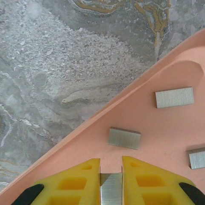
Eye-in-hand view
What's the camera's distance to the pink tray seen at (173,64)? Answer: 12.1 cm
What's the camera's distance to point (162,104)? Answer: 11.9 cm
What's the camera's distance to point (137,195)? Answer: 5.6 cm
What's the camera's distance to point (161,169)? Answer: 7.4 cm
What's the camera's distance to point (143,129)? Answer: 12.6 cm
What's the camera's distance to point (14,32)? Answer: 13.3 cm
